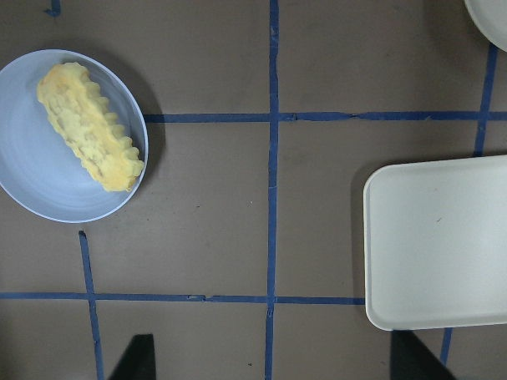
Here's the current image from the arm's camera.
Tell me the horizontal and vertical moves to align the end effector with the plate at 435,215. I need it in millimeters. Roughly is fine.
222 to the right, 6 up
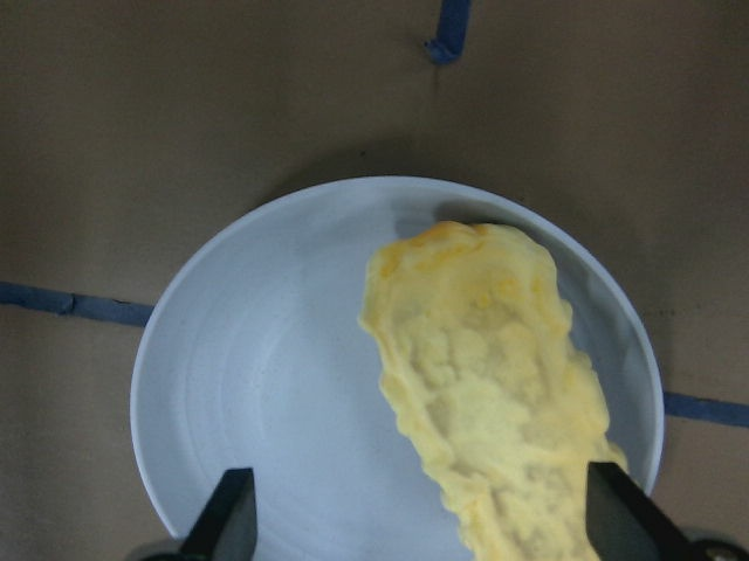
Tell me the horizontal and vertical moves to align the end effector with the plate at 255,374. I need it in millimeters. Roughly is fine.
63 to the left, 10 up
